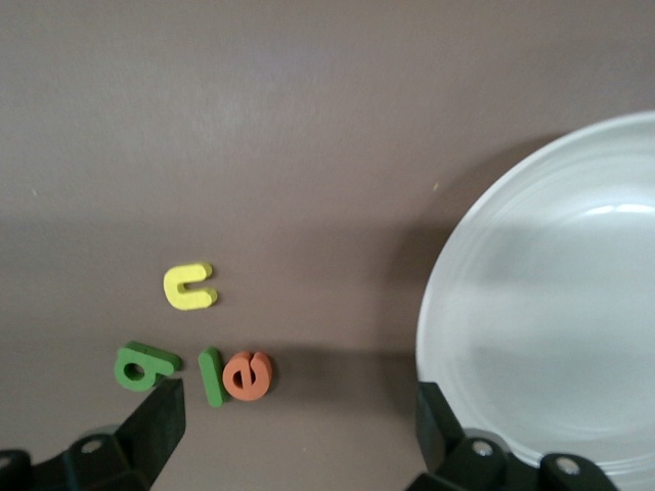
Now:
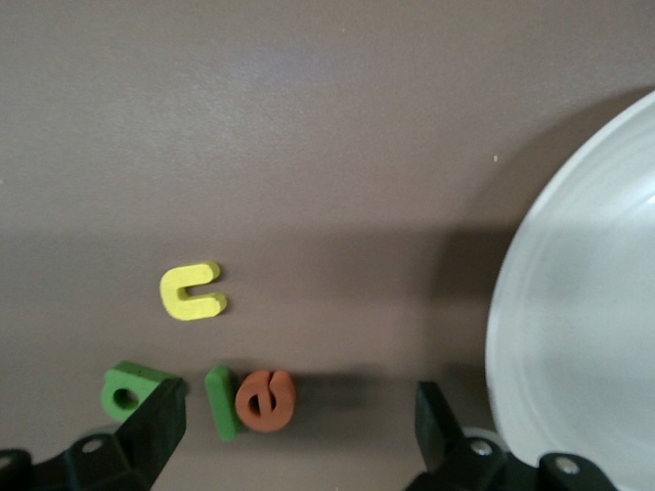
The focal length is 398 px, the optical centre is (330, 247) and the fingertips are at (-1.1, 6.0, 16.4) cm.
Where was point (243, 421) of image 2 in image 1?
[228, 392]
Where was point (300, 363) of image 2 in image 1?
[275, 345]
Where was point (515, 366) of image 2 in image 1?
[443, 345]
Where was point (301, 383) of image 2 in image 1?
[276, 361]
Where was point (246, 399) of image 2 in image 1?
[231, 374]
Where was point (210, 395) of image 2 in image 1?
[202, 370]
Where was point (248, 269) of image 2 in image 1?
[234, 268]
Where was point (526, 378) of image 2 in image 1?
[453, 357]
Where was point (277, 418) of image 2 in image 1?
[256, 390]
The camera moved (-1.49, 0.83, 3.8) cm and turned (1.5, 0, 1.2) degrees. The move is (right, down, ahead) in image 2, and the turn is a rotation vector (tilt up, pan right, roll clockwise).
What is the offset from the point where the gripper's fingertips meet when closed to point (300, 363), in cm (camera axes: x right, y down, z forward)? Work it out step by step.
Same point in image 1: (275, 345)
Lens distortion: small
With the camera's turn undone = (275, 345) rotated by (-1.5, 0, -1.2) degrees = (277, 357)
Shift in x = 277 - 300 = -23 px
Pixels from centre = 277 - 330 = -53 px
Depth = (focal length * move right - pixels from centre * move ahead) / shift = (398 * (-1.49) - (-53) * 3.8) / (-23) = (-593.02 - (-201.4)) / (-23) = -391.62 / (-23) = 17.0 cm
Right of the camera = (x - centre x) * depth / focal length = (300 - 330) * 17.0 / 398 = -1.3 cm
Down from the camera = (y - centre y) * depth / focal length = (363 - 247) * 17.0 / 398 = 5.0 cm
Offset = (right, down, depth) - fingertips = (-1.3, 5.0, 17.0) - (-1.1, 6.0, 16.4) = (-0.2, -1.0, 0.6) cm
Between the fingers? maybe
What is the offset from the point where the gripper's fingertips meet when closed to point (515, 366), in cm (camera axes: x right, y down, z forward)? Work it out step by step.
Same point in image 1: (443, 345)
Lens distortion: small
With the camera's turn undone = (443, 345) rotated by (-1.5, 0, -1.2) degrees = (446, 354)
Shift in x = 446 - 515 = -69 px
Pixels from centre = 446 - 330 = 116 px
Depth = (focal length * move right - pixels from centre * move ahead) / shift = (398 * (-1.49) - 116 * 3.8) / (-69) = (-593.02 - 440.8) / (-69) = -1033.82 / (-69) = 15.0 cm
Right of the camera = (x - centre x) * depth / focal length = (515 - 330) * 15.0 / 398 = 7.0 cm
Down from the camera = (y - centre y) * depth / focal length = (366 - 247) * 15.0 / 398 = 4.5 cm
Offset = (right, down, depth) - fingertips = (7.0, 4.5, 15.0) - (-1.1, 6.0, 16.4) = (8.1, -1.5, -1.4) cm
Between the fingers? no
